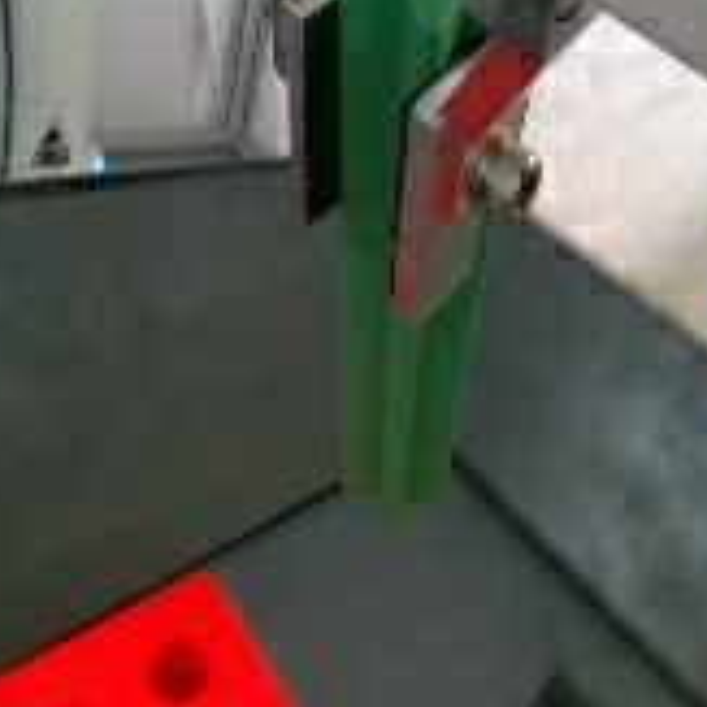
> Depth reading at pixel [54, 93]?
Approx. 57.7 cm
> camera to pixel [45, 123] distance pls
Approx. 58.1 cm
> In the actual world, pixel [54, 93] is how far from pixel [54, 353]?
Approx. 23.5 cm
